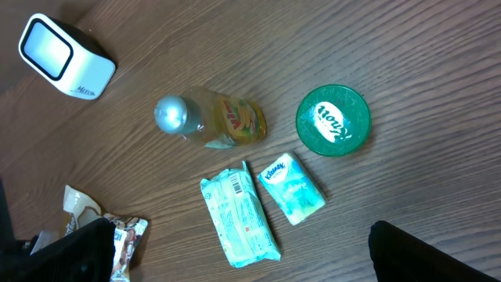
Between the snack packet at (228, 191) and the bottle, the object the gripper's fingertips would have to travel farther to reach is the snack packet.
In this photo, the way the bottle must go, left or right, to reach the lid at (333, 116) is right.
For the lid versus the snack packet in the camera frame, the vertical direction is up.
Against the lid, in depth from the camera, the snack packet is farther.
